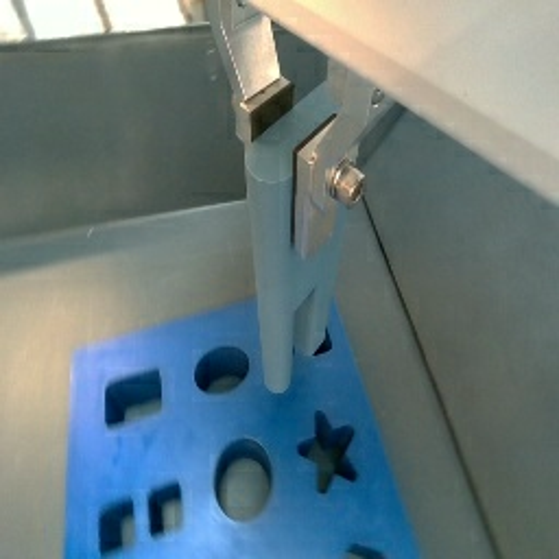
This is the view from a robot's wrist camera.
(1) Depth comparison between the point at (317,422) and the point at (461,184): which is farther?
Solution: the point at (461,184)
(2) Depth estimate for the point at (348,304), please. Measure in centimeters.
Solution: roughly 37.2 centimeters
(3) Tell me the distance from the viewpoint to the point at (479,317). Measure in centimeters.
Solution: roughly 31.4 centimeters
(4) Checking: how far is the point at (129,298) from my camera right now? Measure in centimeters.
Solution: roughly 36.1 centimeters
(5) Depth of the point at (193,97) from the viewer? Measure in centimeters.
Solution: roughly 35.7 centimeters
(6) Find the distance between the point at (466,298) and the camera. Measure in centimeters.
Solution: roughly 32.5 centimeters
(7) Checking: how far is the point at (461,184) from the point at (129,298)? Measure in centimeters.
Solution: roughly 35.8 centimeters
